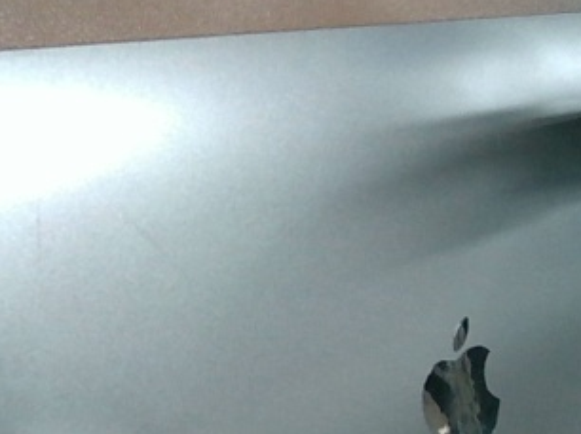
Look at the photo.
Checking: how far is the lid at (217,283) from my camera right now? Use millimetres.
172 millimetres
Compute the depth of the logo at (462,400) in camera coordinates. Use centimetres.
22.0 centimetres
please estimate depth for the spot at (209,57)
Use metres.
0.172 metres
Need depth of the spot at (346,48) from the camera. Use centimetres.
19.6 centimetres
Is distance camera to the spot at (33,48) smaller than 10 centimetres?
No
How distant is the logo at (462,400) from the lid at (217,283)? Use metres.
0.090 metres
